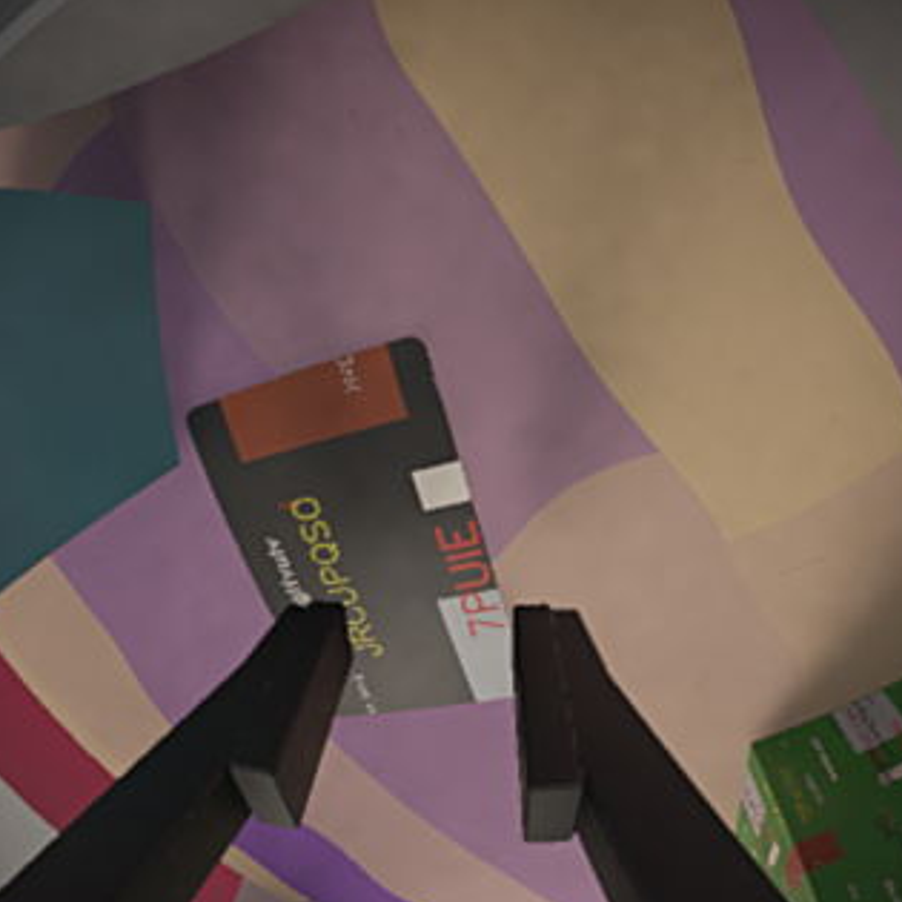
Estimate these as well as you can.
Prompt: Should the hand be moved left or right to match up with the card?
Response: Left

Prompt: Quick one: fingertip distance to the surface at (582,339)?
Response: About 58 millimeters

Prompt: Along the approach vector, what's the offset from the TCP to the card?
Response: About 19 millimeters

Prompt: Relative to the gripper's current aim, how far over and up or down is the surface at (359,201)?
Response: Left 13 millimeters, up 74 millimeters

Prompt: Depth to the surface at (359,201), please.
Response: About 81 millimeters

Prompt: Is the card higher or lower than the gripper's aim point in the wrist camera, and by what distance?
Response: Up 13 millimeters

